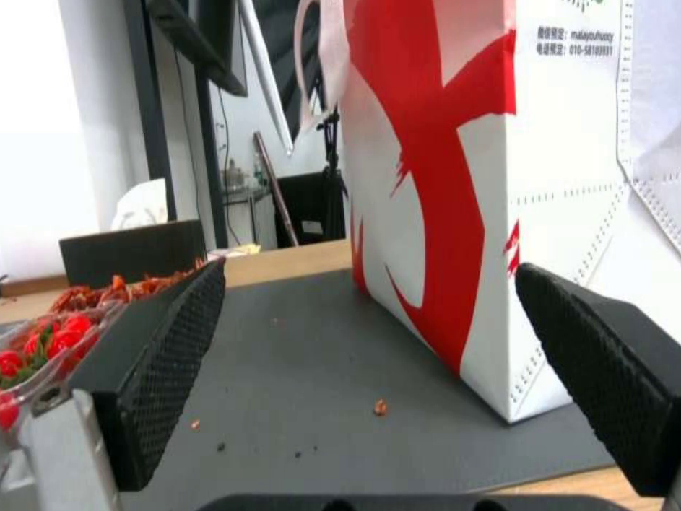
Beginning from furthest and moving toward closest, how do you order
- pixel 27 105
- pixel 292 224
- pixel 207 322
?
1. pixel 292 224
2. pixel 27 105
3. pixel 207 322

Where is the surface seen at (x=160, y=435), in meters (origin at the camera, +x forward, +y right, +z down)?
(0.084, -0.043, 0.033)

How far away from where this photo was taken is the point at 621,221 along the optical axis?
215 mm

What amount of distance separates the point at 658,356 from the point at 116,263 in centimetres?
75.7

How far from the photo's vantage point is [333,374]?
0.281 meters

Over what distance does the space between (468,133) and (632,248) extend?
12.2cm

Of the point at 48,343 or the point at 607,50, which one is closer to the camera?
the point at 607,50

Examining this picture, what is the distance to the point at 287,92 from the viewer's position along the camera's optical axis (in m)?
1.251

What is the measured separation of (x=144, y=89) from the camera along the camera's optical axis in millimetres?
827

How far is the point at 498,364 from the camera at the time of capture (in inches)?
8.03

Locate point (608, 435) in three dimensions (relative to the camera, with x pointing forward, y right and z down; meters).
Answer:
(0.085, 0.065, 0.033)

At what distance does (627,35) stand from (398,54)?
13.8 centimetres

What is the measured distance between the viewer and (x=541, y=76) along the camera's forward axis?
185 mm

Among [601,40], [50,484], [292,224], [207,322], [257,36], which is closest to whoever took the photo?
[50,484]

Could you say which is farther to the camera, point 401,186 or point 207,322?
point 401,186

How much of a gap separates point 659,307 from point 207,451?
0.307 metres

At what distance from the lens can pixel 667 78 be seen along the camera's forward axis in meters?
0.216

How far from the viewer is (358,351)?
1.010 feet

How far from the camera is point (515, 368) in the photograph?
197 millimetres

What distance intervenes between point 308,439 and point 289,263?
1.404 feet

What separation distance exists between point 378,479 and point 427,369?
0.323ft

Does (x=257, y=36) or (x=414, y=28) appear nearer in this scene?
(x=414, y=28)

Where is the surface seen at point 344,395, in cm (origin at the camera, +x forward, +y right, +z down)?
(25.3, 0.3, 7.6)
